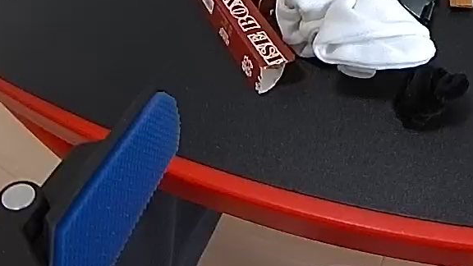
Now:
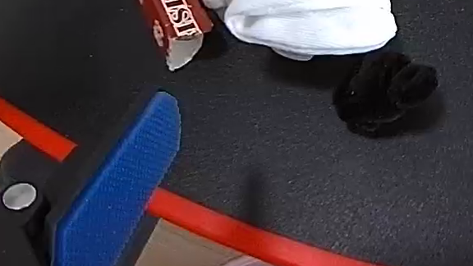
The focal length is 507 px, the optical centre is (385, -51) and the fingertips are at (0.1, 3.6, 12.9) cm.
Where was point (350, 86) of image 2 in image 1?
[406, 91]
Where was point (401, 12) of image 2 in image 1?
[436, 40]
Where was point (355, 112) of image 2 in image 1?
[410, 110]
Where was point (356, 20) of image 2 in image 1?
[409, 44]
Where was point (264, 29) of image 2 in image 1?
[343, 53]
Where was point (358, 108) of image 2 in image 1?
[412, 107]
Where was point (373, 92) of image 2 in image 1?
[423, 94]
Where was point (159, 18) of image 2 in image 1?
[249, 54]
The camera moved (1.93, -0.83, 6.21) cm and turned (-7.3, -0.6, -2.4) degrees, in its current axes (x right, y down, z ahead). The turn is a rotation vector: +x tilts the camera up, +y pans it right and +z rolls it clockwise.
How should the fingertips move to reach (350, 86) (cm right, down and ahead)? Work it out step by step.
Same point in image 1: (406, 91)
Lens distortion: small
With the camera's turn undone = (406, 91) rotated by (7.3, 0.6, 2.4) degrees = (406, 24)
Parallax in y = 24 − 86 = -62 px
Pixels from centre = 24 − (-51) = 75 px
Depth = (focal length × move down − pixels from centre × move ahead) ÷ parallax = (507 × (-0.83) − 75 × 6.21) ÷ (-62) = (-420.81 − 465.75) ÷ (-62) = -886.56 ÷ (-62) = 14.3 cm
Right of the camera = (x − centre x) × depth ÷ focal length = (350 − 385) × 14.3 ÷ 507 = -1.0 cm
Down from the camera = (y − centre y) × depth ÷ focal length = (86 − (-51)) × 14.3 ÷ 507 = 3.9 cm
Offset = (right, down, depth) − fingertips = (-1.0, 3.9, 14.3) − (0.1, 3.6, 12.9) = (-1.1, 0.3, 1.4) cm
Is that point where the fingertips would close? maybe
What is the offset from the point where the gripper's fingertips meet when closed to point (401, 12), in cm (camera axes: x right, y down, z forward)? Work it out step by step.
Same point in image 1: (436, 40)
Lens distortion: small
With the camera's turn undone = (436, 40) rotated by (7.3, 0.6, 2.4) degrees = (438, -23)
Parallax in x = 438 − 401 = 37 px
Pixels from centre = 438 − 385 = 53 px
Depth = (focal length × move right − pixels from centre × move ahead) ÷ parallax = (507 × 1.93 − 53 × 6.21) ÷ 37 = (978.51 − 329.13) ÷ 37 = 649.38 ÷ 37 = 17.6 cm
Right of the camera = (x − centre x) × depth ÷ focal length = (401 − 385) × 17.6 ÷ 507 = 0.6 cm
Down from the camera = (y − centre y) × depth ÷ focal length = (12 − (-51)) × 17.6 ÷ 507 = 2.2 cm
Offset = (right, down, depth) − fingertips = (0.6, 2.2, 17.6) − (0.1, 3.6, 12.9) = (0.5, -1.4, 4.7) cm
Is that point where the fingertips would close? no
